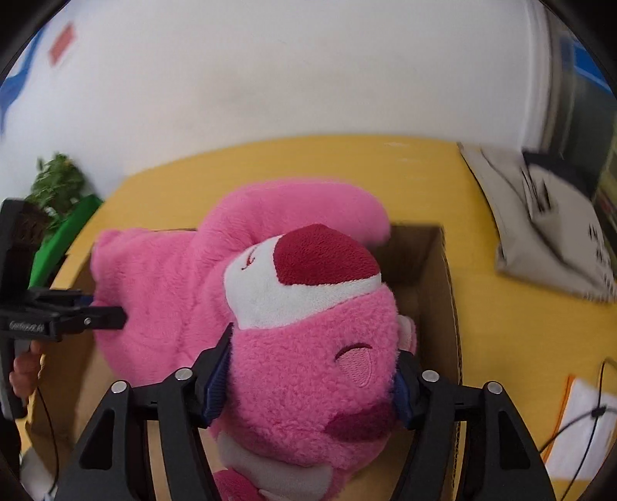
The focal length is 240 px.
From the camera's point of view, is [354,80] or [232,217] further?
[354,80]

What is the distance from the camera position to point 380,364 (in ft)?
0.270

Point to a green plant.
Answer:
(58, 189)

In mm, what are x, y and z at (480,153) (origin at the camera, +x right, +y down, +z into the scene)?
(373, -239, 360)

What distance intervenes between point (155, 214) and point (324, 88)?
48.3cm

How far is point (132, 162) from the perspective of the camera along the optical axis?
67.1 centimetres

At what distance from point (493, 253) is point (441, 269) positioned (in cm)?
15.4

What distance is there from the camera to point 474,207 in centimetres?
29.8

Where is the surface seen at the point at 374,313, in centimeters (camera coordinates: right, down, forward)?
(2.7, 1.9, 9.0)

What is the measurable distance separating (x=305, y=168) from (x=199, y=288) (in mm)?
364

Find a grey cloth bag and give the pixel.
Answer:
(540,231)

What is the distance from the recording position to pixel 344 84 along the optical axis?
415 mm

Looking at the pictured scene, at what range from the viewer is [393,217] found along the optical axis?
310 mm

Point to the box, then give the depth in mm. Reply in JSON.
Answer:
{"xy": [436, 270], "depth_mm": 183}

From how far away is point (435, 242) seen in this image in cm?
19.1

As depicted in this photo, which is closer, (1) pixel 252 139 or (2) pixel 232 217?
(2) pixel 232 217

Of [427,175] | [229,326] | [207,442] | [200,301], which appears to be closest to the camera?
[229,326]

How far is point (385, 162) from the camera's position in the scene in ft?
1.348

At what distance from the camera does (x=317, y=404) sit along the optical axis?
2.99 inches

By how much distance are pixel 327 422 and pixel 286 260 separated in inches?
2.67
